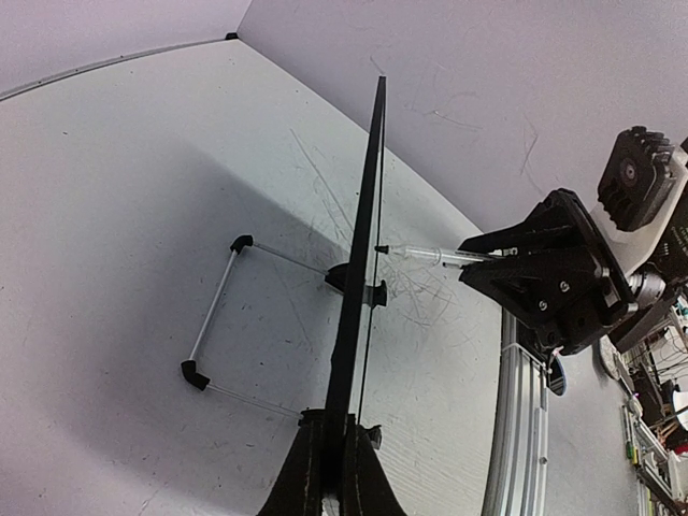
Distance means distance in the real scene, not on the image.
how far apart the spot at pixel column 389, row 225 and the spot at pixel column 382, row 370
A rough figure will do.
About 23 centimetres.
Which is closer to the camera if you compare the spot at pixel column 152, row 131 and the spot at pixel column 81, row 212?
The spot at pixel column 81, row 212.
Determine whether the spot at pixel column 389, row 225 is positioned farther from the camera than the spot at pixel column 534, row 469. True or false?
True.
